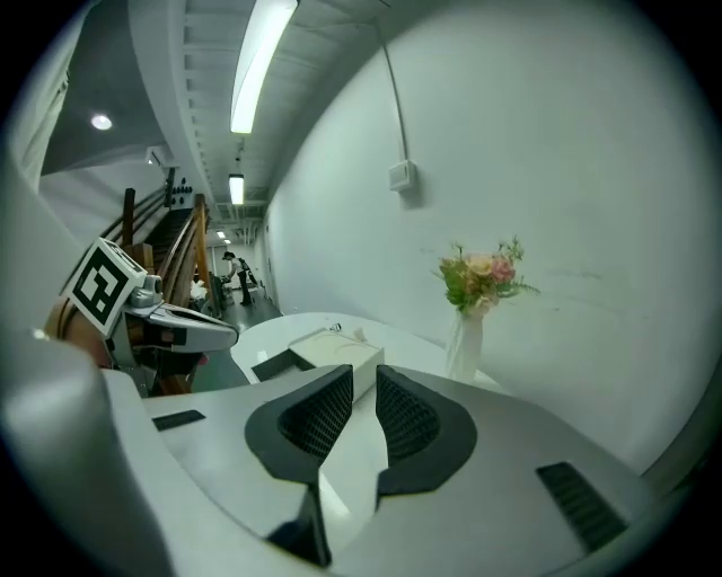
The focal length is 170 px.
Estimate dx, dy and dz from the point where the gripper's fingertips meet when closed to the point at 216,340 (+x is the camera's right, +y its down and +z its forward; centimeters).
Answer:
(-16.1, 1.4, 4.8)

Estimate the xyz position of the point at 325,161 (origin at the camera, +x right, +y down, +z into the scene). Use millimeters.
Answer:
(-247, -810, 989)

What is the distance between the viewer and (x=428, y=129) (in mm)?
428

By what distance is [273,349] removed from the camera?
1.889ft

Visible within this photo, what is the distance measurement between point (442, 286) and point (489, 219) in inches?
9.28

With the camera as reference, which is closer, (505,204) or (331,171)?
(505,204)

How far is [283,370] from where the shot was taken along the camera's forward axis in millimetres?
442

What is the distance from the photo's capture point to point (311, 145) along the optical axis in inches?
45.02

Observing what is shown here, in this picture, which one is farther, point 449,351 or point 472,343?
point 449,351

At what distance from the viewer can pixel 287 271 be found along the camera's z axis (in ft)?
6.981

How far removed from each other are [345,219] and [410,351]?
0.712 meters

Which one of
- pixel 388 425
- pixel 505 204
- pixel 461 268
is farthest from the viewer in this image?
pixel 505 204

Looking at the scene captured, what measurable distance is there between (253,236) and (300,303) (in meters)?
3.698

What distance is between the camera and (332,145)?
89.9 centimetres

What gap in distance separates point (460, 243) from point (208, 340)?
0.564 meters

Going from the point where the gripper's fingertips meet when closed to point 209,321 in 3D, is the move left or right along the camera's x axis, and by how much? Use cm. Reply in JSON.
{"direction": "left", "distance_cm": 19.0}

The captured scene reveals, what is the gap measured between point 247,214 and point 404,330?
15.651ft

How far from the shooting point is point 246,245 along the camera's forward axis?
4229 millimetres

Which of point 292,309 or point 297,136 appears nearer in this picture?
point 297,136

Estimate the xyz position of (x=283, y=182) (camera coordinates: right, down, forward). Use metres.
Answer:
(-1.031, -1.325, 1.937)

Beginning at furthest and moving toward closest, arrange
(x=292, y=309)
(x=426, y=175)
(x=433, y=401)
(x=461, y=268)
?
(x=292, y=309) > (x=426, y=175) > (x=461, y=268) > (x=433, y=401)

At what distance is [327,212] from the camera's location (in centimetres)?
104.1

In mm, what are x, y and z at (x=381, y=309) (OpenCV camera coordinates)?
(86, 117, 748)

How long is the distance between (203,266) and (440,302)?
11.350 ft

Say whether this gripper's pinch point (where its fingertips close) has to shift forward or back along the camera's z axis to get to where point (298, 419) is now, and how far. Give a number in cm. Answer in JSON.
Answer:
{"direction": "back", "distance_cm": 4.3}

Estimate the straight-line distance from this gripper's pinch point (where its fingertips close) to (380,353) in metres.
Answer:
0.326

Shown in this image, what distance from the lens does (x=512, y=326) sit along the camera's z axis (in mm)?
346
